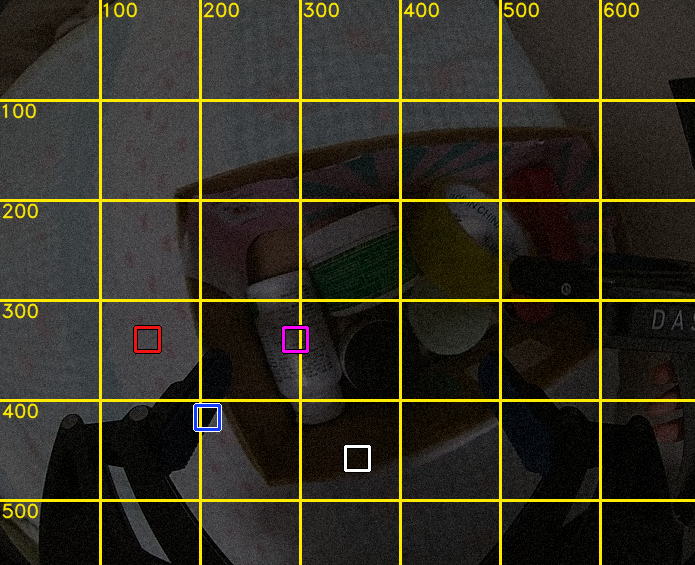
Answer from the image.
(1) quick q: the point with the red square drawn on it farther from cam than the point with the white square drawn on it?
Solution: Yes
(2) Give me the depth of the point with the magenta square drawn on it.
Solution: 18.1 cm
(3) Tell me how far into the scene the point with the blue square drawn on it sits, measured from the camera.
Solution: 8.8 cm
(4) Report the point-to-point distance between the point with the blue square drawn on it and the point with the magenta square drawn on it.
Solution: 9.6 cm
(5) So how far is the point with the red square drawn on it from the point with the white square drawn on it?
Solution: 20.5 cm
